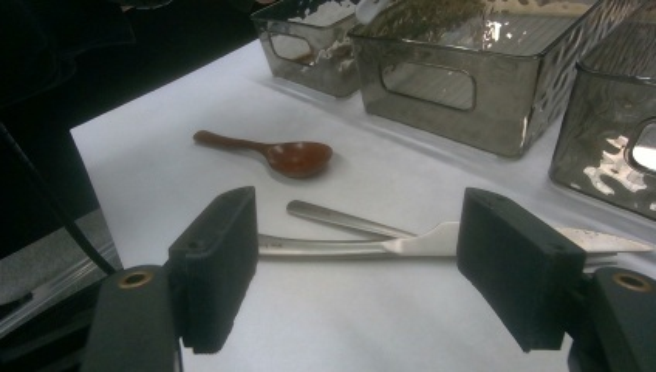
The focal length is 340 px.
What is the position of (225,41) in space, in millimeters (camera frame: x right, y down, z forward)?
(-395, -569, 1300)

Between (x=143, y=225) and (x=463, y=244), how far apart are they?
0.27 m

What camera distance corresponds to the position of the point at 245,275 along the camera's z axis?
0.289ft

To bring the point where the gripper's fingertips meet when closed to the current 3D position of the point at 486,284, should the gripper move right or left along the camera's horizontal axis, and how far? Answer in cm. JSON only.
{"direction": "right", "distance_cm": 3.2}

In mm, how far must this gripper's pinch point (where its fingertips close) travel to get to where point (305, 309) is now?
105

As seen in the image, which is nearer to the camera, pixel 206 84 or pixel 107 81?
pixel 206 84

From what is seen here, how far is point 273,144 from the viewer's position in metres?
0.30

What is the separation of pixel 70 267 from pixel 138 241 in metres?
1.30

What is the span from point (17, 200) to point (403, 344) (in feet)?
4.96

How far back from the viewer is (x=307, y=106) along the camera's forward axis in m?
0.37

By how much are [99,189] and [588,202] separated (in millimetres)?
415

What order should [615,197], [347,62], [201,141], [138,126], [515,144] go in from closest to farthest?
[615,197]
[515,144]
[347,62]
[201,141]
[138,126]

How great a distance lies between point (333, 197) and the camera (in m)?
0.26

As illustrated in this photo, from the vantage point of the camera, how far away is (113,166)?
1.209 ft

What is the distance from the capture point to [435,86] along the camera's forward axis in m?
0.25

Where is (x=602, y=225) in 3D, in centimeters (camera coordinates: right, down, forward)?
(15.5, 2.1, 18.8)

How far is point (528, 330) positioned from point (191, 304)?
0.232 feet

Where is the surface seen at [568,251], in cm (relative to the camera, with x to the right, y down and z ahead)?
(4.7, 1.2, 6.4)

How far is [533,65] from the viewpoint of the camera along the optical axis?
0.628 feet

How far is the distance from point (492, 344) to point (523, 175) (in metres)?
0.12

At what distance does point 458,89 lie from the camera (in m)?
0.23

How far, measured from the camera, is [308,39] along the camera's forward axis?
1.104 ft

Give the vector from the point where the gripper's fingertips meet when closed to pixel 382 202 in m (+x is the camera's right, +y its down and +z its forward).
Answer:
(0.031, 0.002, 0.128)

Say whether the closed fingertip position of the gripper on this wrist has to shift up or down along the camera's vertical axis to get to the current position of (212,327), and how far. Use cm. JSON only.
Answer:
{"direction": "down", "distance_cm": 2.1}

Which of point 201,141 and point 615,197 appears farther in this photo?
point 201,141

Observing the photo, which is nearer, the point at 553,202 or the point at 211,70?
the point at 553,202

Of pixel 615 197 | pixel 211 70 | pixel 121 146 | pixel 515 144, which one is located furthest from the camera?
pixel 211 70
